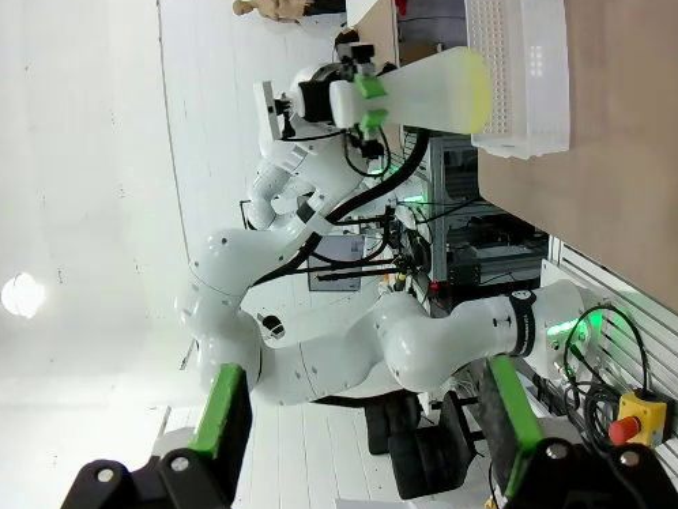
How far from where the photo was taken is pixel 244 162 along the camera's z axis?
4299 mm

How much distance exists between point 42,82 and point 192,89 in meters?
1.482

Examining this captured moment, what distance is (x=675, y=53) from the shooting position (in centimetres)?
39.2

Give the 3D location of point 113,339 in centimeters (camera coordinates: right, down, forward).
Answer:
(-228.9, 86.9, 463.1)

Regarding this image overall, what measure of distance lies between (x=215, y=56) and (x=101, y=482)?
4373 mm

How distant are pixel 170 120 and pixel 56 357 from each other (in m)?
2.603

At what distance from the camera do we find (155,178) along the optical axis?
13.929 feet

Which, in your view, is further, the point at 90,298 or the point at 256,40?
the point at 90,298

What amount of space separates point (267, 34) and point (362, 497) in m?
3.650

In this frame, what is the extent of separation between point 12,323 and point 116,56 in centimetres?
302.7

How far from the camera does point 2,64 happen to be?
12.043 feet

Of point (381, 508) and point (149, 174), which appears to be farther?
point (149, 174)

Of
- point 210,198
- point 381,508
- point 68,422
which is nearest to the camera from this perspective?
point 381,508

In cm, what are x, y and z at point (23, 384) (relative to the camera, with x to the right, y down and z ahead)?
(-297.3, 123.4, 389.9)

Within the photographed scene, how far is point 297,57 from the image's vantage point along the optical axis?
13.264 feet

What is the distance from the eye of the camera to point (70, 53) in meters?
3.766

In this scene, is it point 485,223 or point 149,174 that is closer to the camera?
point 485,223

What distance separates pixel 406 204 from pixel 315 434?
1940 millimetres

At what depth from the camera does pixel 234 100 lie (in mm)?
4110

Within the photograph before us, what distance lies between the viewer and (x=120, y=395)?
3863 mm

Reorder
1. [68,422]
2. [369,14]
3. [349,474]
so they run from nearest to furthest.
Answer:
[369,14], [349,474], [68,422]

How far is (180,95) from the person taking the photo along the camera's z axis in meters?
4.039

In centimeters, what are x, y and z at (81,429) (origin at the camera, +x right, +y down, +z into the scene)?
(-207.5, 141.1, 344.0)
